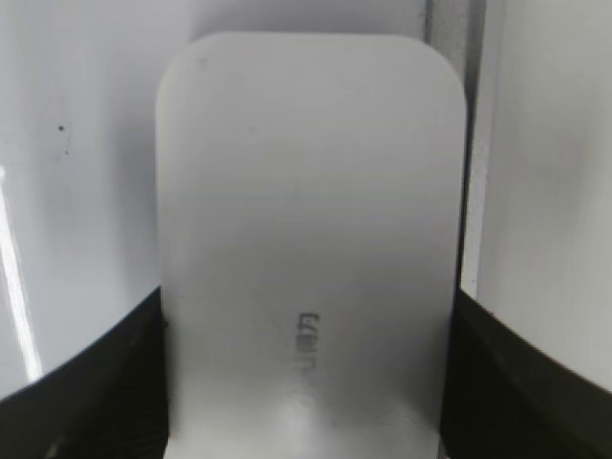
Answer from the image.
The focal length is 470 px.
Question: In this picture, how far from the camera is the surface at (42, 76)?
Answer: 129 mm or so.

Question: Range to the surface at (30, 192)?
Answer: 137 mm, roughly.

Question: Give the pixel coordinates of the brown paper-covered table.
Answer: No brown paper-covered table in view, so I can't say.

